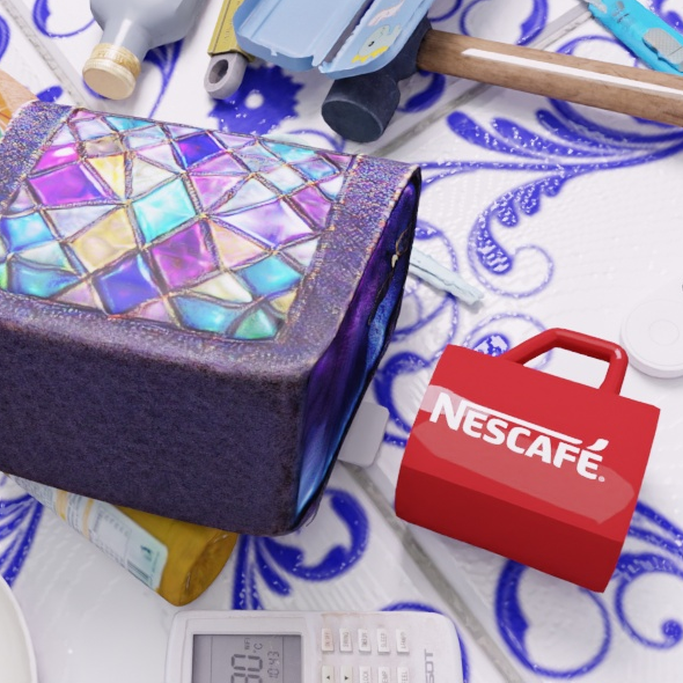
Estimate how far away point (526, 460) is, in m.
0.458
